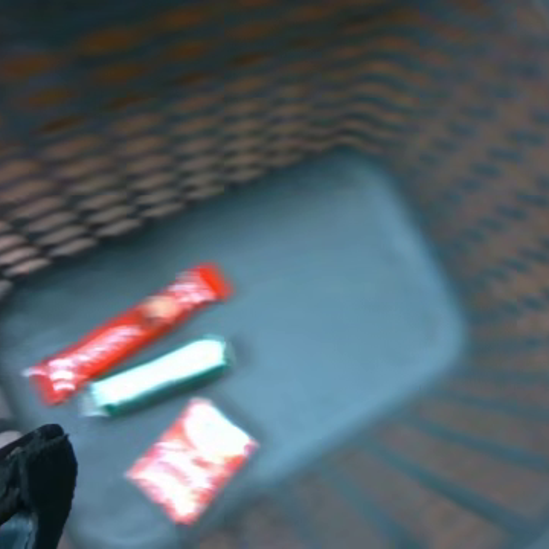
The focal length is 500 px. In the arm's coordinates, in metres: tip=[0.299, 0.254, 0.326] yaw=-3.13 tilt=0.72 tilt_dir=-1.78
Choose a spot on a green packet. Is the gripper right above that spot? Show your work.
Green packet: pixel (177, 372)
Going straight down, the gripper lands at: (246, 411)
Error right in the picture ≈ -0.052 m
Error up in the picture ≈ 0.029 m
Picture right, in the arm's axes = (cos(yaw), sin(yaw)) = (cos(-3.13), sin(-3.13)) = (-1.000, -0.012)
Picture up, in the arm's axes = (-sin(yaw), cos(yaw)) = (0.012, -1.000)
Move = error right × picture right + error up × picture up = -0.052 × (-1.000, -0.012) + 0.029 × (0.012, -1.000) = (0.052, -0.028) m
Target = tip + move = (0.299, 0.254) + (0.052, -0.028) = (0.351, 0.226) m
Length of the move = √(0.052² + (-0.028)²) = 0.059 m
Lined up (within 0.02 m)? 0.059 ≥ 0.02, so no
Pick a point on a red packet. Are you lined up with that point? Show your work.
Red packet: pixel (202, 452)
Going straight down, the gripper lands at: (246, 411)
Error right in the picture ≈ -0.032 m
Error up in the picture ≈ -0.028 m
Picture right, in the arm's axes = (cos(yaw), sin(yaw)) = (cos(-3.13), sin(-3.13)) = (-1.000, -0.012)
Picture up, in the arm's axes = (-sin(yaw), cos(yaw)) = (0.012, -1.000)
Move = error right × picture right + error up × picture up = -0.032 × (-1.000, -0.012) + (-0.028) × (0.012, -1.000) = (0.032, 0.028) m
Target = tip + move = (0.299, 0.254) + (0.032, 0.028) = (0.331, 0.282) m
Length of the move = √(0.032² + 0.028²) = 0.043 m
Lined up (within 0.02 m)? 0.043 ≥ 0.02, so no
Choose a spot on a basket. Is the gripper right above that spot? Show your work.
Basket: pixel (377, 151)
Going straight down, the gripper lands at: (246, 411)
Error right in the picture ≈ 0.103 m
Error up in the picture ≈ 0.221 m
Picture right, in the arm's axes = (cos(yaw), sin(yaw)) = (cos(-3.13), sin(-3.13)) = (-1.000, -0.012)
Picture up, in the arm's axes = (-sin(yaw), cos(yaw)) = (0.012, -1.000)
Move = error right × picture right + error up × picture up = 0.103 × (-1.000, -0.012) + 0.221 × (0.012, -1.000) = (-0.100, -0.222) m
Target = tip + move = (0.299, 0.254) + (-0.100, -0.222) = (0.199, 0.032) m
Length of the move = √((-0.100)² + (-0.222)²) = 0.243 m
Lined up (within 0.02 m)? 0.243 ≥ 0.02, so no
